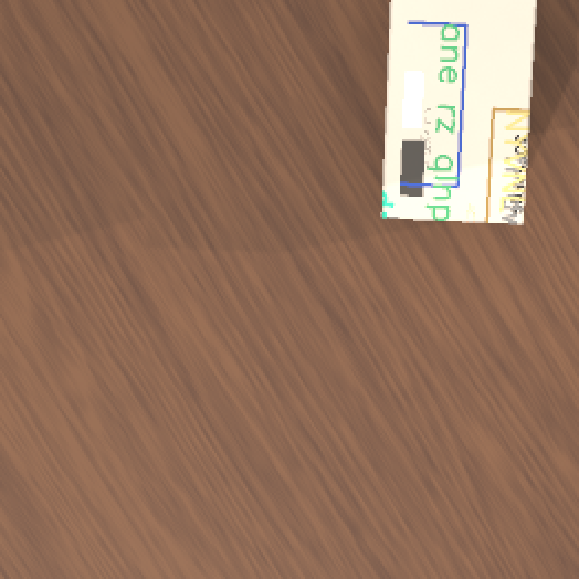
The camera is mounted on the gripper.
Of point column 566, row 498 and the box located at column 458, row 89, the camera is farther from point column 566, row 498.
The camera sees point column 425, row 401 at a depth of 45.4 cm.
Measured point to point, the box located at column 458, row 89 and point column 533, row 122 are 6.1 cm apart.
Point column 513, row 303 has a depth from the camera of 44.5 cm.
